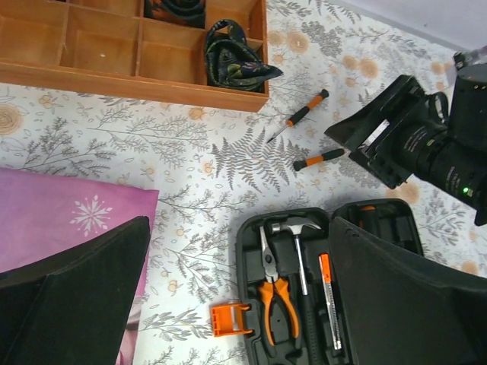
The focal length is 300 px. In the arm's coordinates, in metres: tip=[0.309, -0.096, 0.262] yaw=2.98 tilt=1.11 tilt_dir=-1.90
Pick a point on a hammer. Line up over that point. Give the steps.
Hammer: pixel (294, 224)
Going straight down, the gripper lands at: (180, 239)
Gap right in the picture ≈ 0.152 m
Gap up in the picture ≈ 0.021 m
Picture right, in the arm's axes = (cos(yaw), sin(yaw)) = (cos(2.98), sin(2.98)) = (-0.987, 0.161)
Picture up, in the arm's axes = (-sin(yaw), cos(yaw)) = (-0.161, -0.987)
Move = gap right × picture right + gap up × picture up = 0.152 × (-0.987, 0.161) + 0.021 × (-0.161, -0.987) = (-0.153, 0.004) m
Goal = tip + move = (0.309, -0.096) + (-0.153, 0.004) = (0.156, -0.092) m
Length of the move = √((-0.153)² + 0.004²) = 0.153 m
Lined up before the move (within 0.02 m)? 0.153 ≥ 0.02, so no
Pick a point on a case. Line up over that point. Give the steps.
Case: pixel (388, 218)
Going straight down, the gripper lands at: (180, 239)
Gap right in the picture ≈ 0.316 m
Gap up in the picture ≈ 0.033 m
Picture right, in the arm's axes = (cos(yaw), sin(yaw)) = (cos(2.98), sin(2.98)) = (-0.987, 0.161)
Picture up, in the arm's axes = (-sin(yaw), cos(yaw)) = (-0.161, -0.987)
Move = gap right × picture right + gap up × picture up = 0.316 × (-0.987, 0.161) + 0.033 × (-0.161, -0.987) = (-0.317, 0.018) m
Goal = tip + move = (0.309, -0.096) + (-0.317, 0.018) = (-0.008, -0.078) m
Length of the move = √((-0.317)² + 0.018²) = 0.318 m
Lined up before the move (within 0.02 m)? 0.318 ≥ 0.02, so no
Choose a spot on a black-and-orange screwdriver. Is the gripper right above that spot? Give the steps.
Black-and-orange screwdriver: pixel (301, 113)
Going straight down, the gripper lands at: (180, 239)
Gap right in the picture ≈ 0.177 m
Gap up in the picture ≈ 0.196 m
Picture right, in the arm's axes = (cos(yaw), sin(yaw)) = (cos(2.98), sin(2.98)) = (-0.987, 0.161)
Picture up, in the arm's axes = (-sin(yaw), cos(yaw)) = (-0.161, -0.987)
Move = gap right × picture right + gap up × picture up = 0.177 × (-0.987, 0.161) + 0.196 × (-0.161, -0.987) = (-0.206, -0.165) m
Goal = tip + move = (0.309, -0.096) + (-0.206, -0.165) = (0.103, -0.261) m
Length of the move = √((-0.206)² + (-0.165)²) = 0.264 m
Lined up (within 0.02 m)? 0.264 ≥ 0.02, so no
